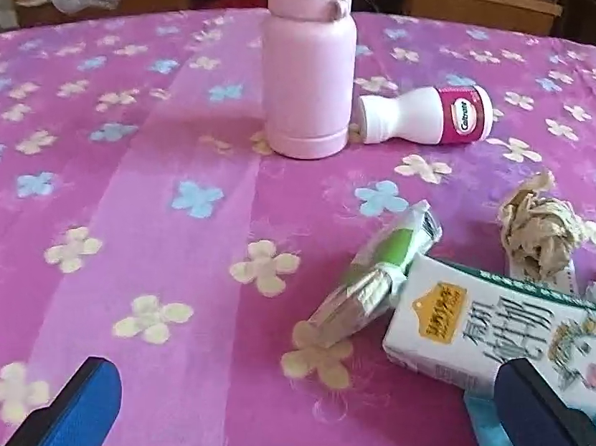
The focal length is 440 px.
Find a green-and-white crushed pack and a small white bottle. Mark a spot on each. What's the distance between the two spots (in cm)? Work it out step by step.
Green-and-white crushed pack: pixel (378, 275), depth ≈ 19.5 cm
Small white bottle: pixel (424, 117), depth ≈ 33.5 cm
Difference across the image ≈ 12.9 cm
Depth difference = 33.5 - 19.5 = 14.0 cm
Distance = sqrt(difference across the image^2 + depth difference^2) = sqrt(12.9^2 + 14.0^2) = 19.0 cm
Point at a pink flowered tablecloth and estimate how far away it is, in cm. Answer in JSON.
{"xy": [19, 189], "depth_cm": 31.2}
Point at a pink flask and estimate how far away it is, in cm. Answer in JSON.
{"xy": [310, 53], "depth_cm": 28.0}
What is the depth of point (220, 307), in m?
0.240
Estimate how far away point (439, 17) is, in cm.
125.2
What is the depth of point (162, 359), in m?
0.215
